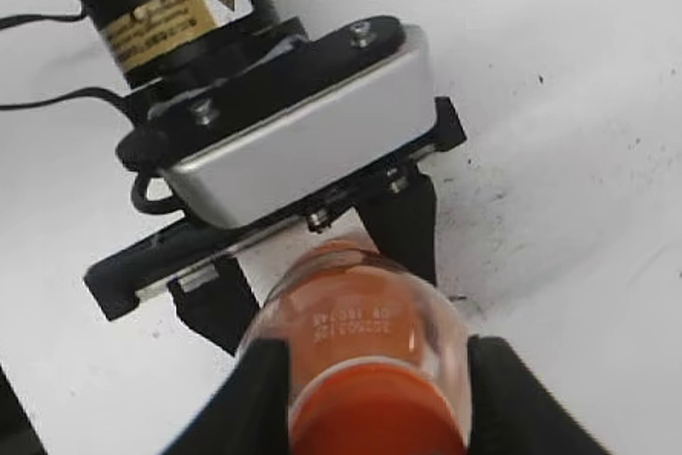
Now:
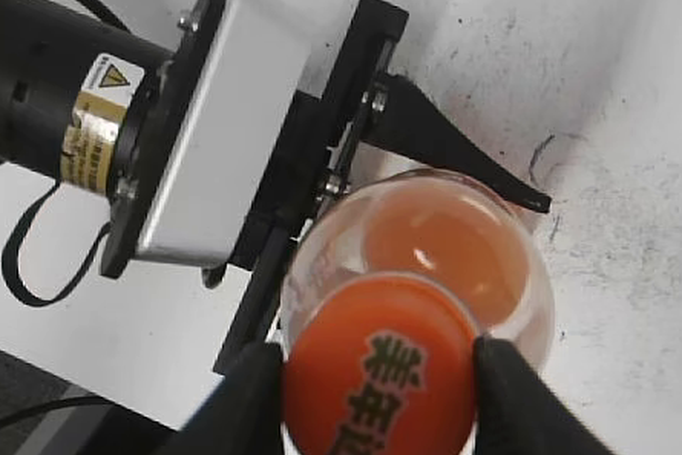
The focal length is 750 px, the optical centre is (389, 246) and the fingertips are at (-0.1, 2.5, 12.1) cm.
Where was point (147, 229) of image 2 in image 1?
[199, 158]
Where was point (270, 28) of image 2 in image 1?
[417, 93]
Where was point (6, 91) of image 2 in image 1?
out of view
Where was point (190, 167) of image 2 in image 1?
[278, 142]
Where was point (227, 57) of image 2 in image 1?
[372, 89]
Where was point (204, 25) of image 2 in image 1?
[372, 49]
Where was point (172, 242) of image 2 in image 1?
[208, 184]
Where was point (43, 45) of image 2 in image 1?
out of view
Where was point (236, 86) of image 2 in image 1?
[359, 114]
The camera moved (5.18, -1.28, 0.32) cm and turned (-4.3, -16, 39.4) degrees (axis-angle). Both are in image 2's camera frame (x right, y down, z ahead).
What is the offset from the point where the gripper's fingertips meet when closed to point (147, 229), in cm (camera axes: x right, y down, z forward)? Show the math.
Match in image 1: (199, 158)
Lens distortion: small
Without the rotation = (199, 158) rotated by (4.3, 16, -39.4) degrees = (366, 177)
Disparity in x = 366 − 147 = 219 px
Pixels from centre = 366 − 389 = -23 px
Depth = (focal length × move right − pixels from centre × move ahead) / disparity = (750 × 5.18 − (-23) × 0.32) / 219 = (3885 − (-7.36)) / 219 = 3892.36 / 219 = 17.8 cm
Right of the camera = (x − centre x) × depth / focal length = (147 − 389) × 17.8 / 750 = -5.7 cm
Down from the camera = (y − centre y) × depth / focal length = (229 − 246) × 17.8 / 750 = -0.4 cm
Offset = (right, down, depth) − fingertips = (-5.7, -0.4, 17.8) − (-0.1, 2.5, 12.1) = (-5.6, -2.9, 5.7) cm
Between the fingers? no
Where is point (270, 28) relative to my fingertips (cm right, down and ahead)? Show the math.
Match in image 1: (417, 93)
Lens distortion: small
Without the rotation = (417, 93) rotated by (4.3, 16, -39.4) degrees = (489, -21)
Disparity in x = 489 − 270 = 219 px
Pixels from centre = 489 − 389 = 100 px
Depth = (focal length × move right − pixels from centre × move ahead) / disparity = (750 × 5.18 − 100 × 0.32) / 219 = (3885 − 32) / 219 = 3853 / 219 = 17.6 cm
Right of the camera = (x − centre x) × depth / focal length = (270 − 389) × 17.6 / 750 = -2.8 cm
Down from the camera = (y − centre y) × depth / focal length = (28 − 246) × 17.6 / 750 = -5.1 cm
Offset = (right, down, depth) − fingertips = (-2.8, -5.1, 17.6) − (-0.1, 2.5, 12.1) = (-2.7, -7.6, 5.5) cm
Between the fingers? no
